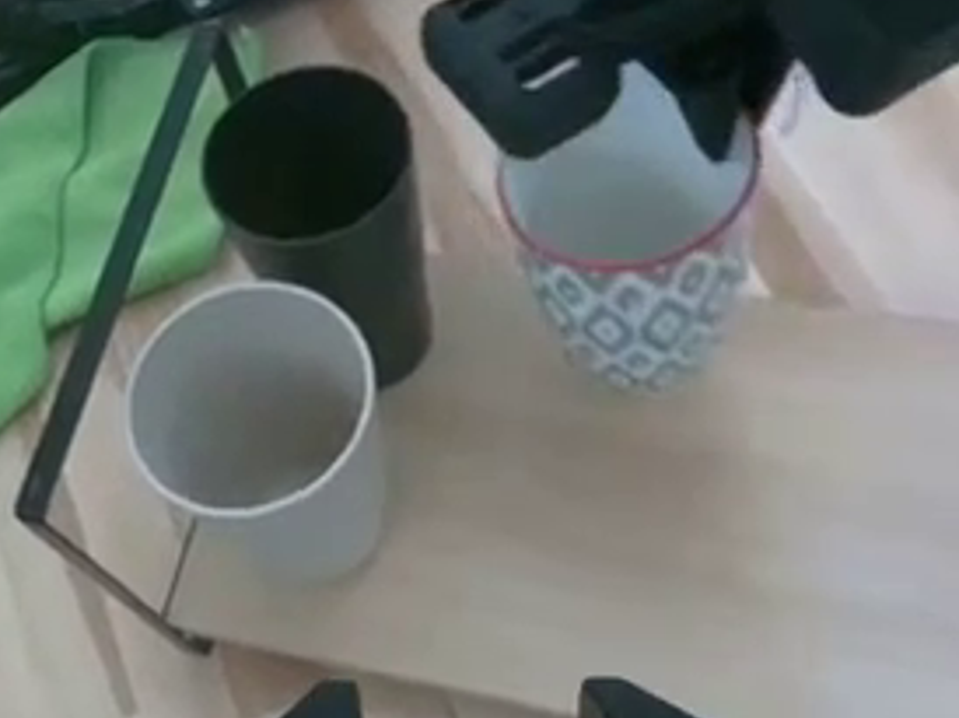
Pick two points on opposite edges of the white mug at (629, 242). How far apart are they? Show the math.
Actual size ≈ 9.0 cm
Endpoints: (542, 312), (759, 140)
Size in the image = √((759 − 542)² + (312 − 140)²) = 277 px
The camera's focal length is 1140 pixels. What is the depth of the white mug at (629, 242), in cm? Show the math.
Depth = focal length × actual size ÷ size in the image = 1140 × 9.0 ÷ 277 = 37.0 cm
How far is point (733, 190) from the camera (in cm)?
37.4
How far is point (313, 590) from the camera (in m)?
0.485
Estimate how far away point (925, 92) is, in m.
0.564
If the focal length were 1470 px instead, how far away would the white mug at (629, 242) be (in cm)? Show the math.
Depth = focal length × actual size ÷ size in the image = 1470 × 9.0 ÷ 277 = 47.8 cm
